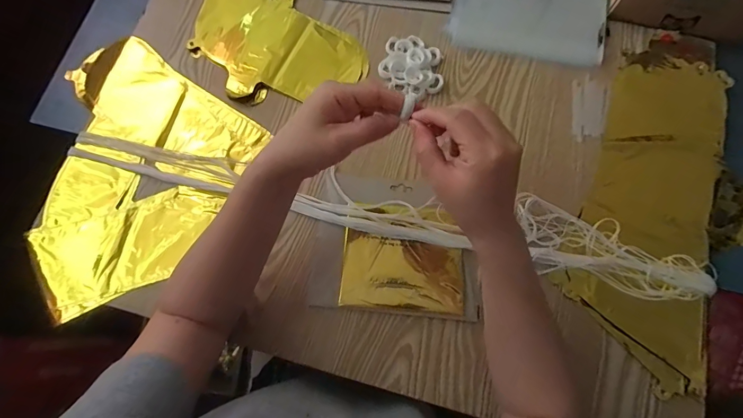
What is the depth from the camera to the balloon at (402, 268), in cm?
44.5
